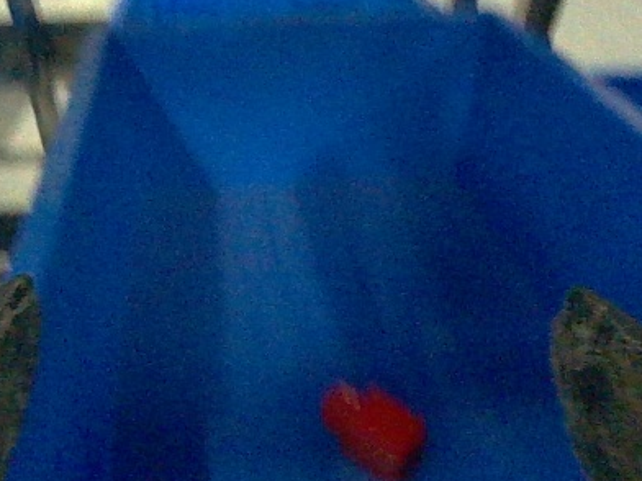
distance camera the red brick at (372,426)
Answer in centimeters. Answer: The depth is 36.9 cm.
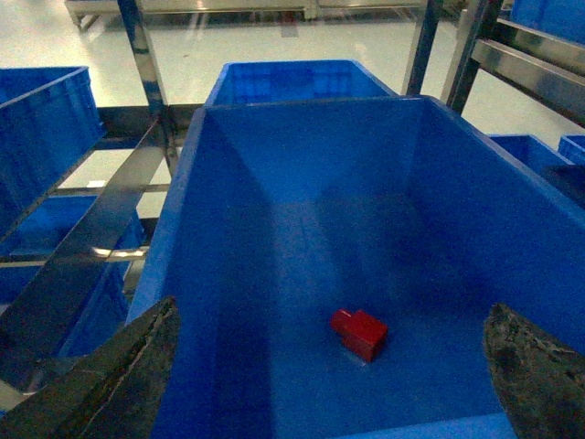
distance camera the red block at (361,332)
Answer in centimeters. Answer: The depth is 37.5 cm.
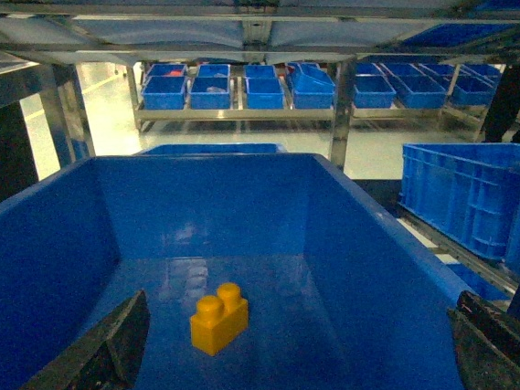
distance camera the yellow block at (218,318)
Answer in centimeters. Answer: The depth is 38.8 cm.
